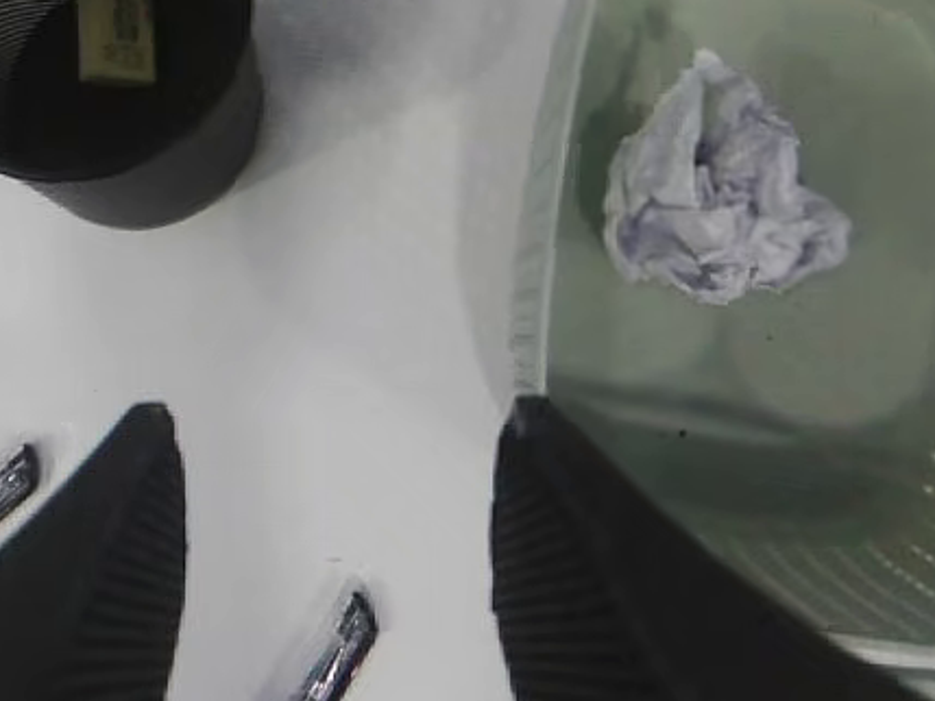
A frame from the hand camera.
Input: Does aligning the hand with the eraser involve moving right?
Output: no
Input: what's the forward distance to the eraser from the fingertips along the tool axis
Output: around 220 mm
